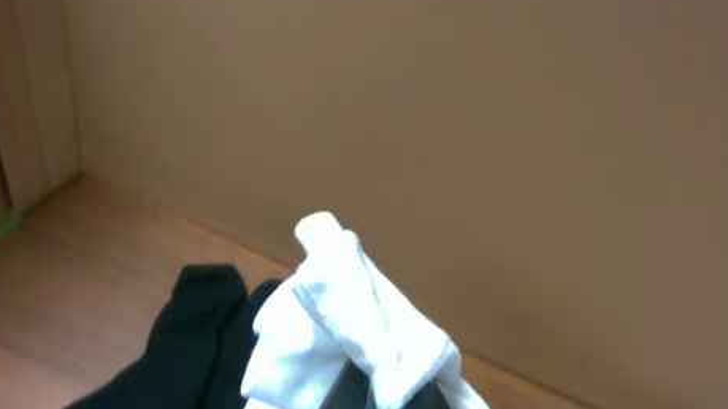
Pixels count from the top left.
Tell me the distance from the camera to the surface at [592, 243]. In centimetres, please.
56.7
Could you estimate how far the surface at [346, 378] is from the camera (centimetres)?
8.0
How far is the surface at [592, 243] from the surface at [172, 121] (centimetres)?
53.9
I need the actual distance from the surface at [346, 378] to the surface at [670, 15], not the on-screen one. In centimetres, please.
44.8
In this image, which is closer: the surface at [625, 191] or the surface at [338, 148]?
surface at [625, 191]
